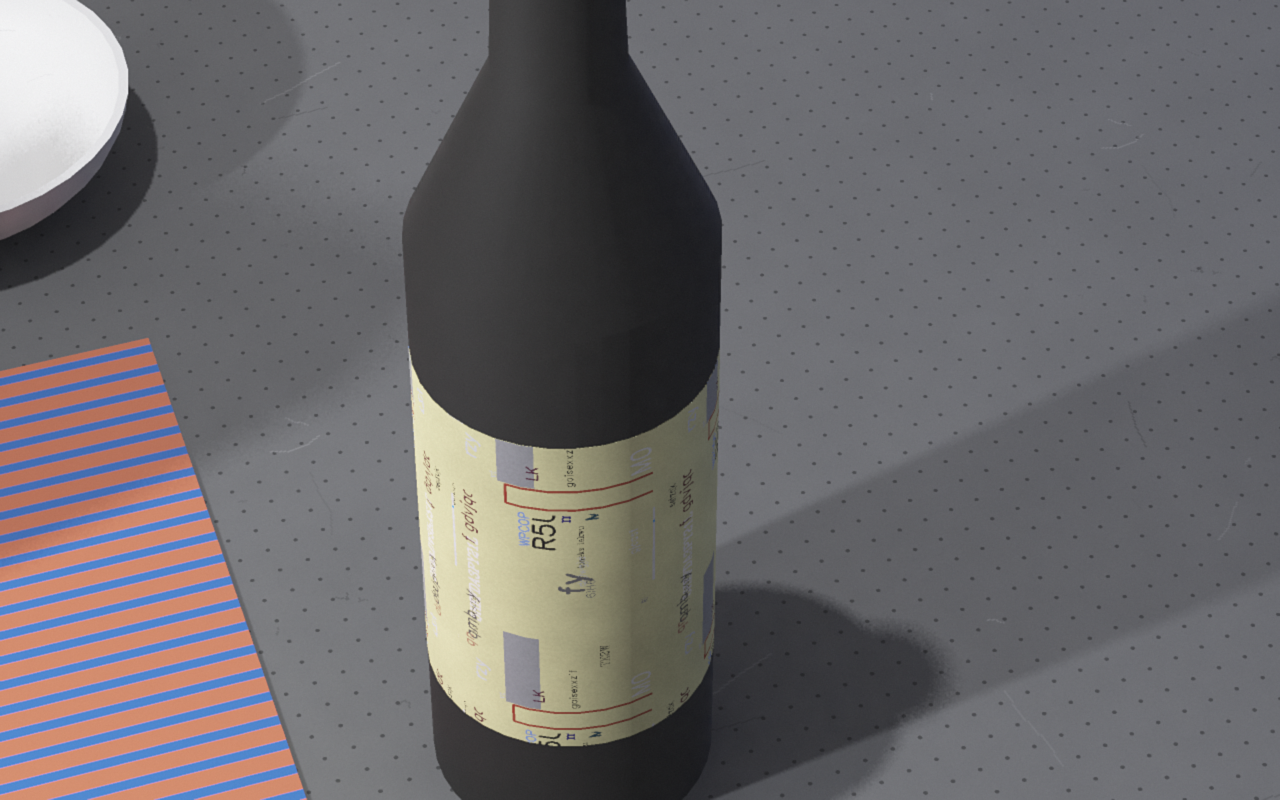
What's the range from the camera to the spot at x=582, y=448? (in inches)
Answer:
34.0 inches
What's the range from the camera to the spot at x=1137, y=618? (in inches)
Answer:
40.4 inches
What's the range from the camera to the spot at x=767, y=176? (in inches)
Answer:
45.6 inches
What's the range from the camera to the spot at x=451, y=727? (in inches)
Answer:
37.8 inches
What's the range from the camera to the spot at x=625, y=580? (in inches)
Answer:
35.4 inches
